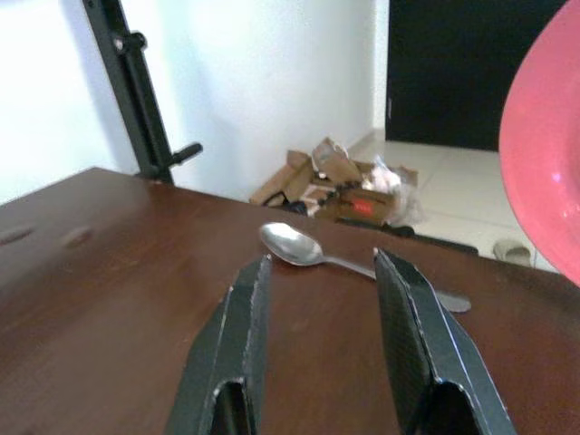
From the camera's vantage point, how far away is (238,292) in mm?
87

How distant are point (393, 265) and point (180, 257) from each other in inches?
12.27

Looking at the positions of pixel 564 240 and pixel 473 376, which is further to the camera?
pixel 564 240

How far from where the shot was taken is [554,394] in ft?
0.70

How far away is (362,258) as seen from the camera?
13.39 inches

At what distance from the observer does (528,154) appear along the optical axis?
0.28 metres

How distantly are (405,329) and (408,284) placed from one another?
1.1 centimetres

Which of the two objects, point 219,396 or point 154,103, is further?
point 154,103

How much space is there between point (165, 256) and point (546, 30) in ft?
1.23

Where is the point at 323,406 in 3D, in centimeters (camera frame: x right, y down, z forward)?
(1.8, 11.3, 21.8)

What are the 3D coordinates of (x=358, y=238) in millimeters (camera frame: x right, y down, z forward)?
(65, 22, 370)

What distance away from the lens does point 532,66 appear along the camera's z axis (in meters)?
0.27

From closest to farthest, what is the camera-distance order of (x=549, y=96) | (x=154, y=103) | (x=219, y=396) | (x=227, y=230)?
(x=219, y=396) < (x=549, y=96) < (x=227, y=230) < (x=154, y=103)

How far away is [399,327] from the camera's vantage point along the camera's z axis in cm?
8.3

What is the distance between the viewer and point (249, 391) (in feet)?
0.23

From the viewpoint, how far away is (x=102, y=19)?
696mm

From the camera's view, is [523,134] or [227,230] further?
[227,230]

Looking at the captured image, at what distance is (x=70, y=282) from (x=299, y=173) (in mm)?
1151

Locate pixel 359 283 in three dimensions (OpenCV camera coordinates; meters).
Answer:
(0.055, 0.056, 0.311)

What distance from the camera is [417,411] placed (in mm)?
70

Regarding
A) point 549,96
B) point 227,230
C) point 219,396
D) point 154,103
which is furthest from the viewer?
point 154,103

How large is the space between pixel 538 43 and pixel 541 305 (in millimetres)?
191
